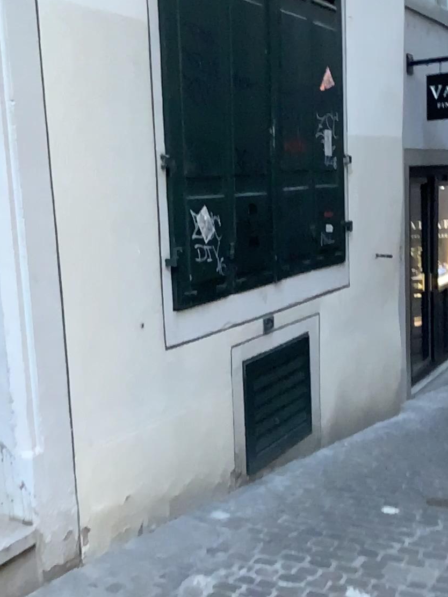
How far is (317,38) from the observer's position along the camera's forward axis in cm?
504

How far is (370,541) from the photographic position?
3.71 metres

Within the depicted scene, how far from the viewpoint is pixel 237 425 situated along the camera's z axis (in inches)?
174

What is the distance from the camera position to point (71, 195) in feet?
10.4

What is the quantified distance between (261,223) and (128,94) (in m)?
1.30

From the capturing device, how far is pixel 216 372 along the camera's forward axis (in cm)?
421

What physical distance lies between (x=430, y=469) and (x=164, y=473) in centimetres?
187

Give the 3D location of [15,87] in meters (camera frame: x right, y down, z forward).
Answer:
(-0.71, -0.72, 2.95)

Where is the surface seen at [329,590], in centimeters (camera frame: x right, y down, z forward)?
(39, 109, 316)

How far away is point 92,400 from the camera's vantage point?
3315 mm

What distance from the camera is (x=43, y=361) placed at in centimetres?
306

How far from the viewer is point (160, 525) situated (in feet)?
12.4

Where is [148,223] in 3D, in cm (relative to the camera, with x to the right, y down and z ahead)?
(-32, -31, 361)

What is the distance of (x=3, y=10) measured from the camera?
2.89m
